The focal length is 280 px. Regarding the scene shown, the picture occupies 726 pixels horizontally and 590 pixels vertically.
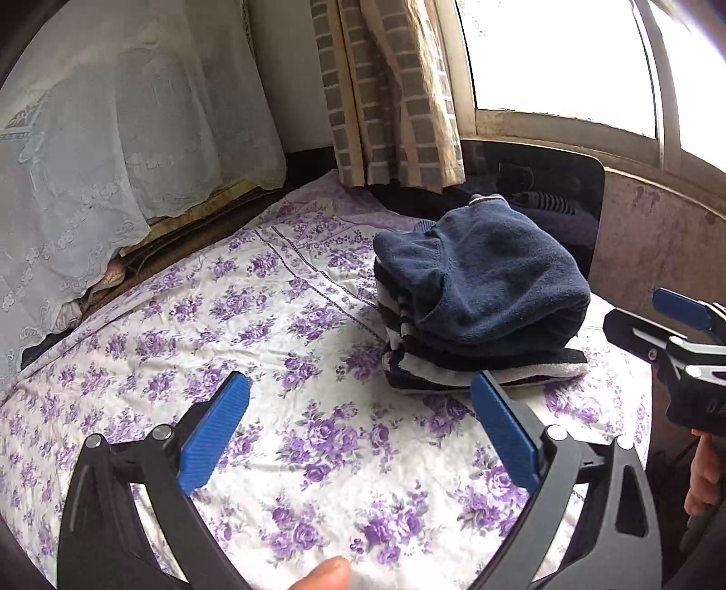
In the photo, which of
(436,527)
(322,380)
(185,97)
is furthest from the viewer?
(185,97)

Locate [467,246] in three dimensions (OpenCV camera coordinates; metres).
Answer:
(0.106, -0.050, 0.256)

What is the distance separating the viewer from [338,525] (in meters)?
0.146

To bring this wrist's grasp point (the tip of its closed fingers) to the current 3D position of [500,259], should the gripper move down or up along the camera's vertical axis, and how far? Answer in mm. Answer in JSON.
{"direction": "up", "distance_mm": 69}

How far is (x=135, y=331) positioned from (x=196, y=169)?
0.430 m

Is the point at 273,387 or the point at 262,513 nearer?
the point at 262,513

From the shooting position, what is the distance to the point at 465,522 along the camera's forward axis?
13.2 cm

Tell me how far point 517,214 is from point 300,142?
0.688m

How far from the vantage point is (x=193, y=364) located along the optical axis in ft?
0.999

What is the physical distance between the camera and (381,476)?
0.176 meters

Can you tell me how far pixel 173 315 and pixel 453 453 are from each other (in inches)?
17.23

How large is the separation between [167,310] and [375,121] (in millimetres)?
500

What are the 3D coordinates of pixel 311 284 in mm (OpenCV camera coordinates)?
(-73, -20, 417)

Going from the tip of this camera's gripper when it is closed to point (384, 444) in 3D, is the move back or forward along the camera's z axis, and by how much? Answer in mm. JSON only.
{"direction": "forward", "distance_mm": 67}

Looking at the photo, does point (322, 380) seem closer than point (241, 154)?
Yes

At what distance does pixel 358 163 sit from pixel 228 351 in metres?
0.409

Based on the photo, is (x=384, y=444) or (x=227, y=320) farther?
(x=227, y=320)

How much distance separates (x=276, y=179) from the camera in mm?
729

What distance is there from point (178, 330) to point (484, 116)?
770 millimetres

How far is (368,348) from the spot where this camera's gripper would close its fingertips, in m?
0.163

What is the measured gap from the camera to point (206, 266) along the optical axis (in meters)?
0.436

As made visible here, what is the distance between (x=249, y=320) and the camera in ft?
1.211

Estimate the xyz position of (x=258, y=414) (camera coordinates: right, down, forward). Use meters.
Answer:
(-0.097, 0.112, 0.240)

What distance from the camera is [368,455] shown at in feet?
0.632

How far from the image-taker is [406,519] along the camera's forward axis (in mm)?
145

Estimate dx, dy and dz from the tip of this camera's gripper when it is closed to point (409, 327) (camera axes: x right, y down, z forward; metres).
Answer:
(0.038, -0.012, 0.079)

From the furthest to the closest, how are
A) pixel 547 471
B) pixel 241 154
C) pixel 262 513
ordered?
1. pixel 241 154
2. pixel 262 513
3. pixel 547 471
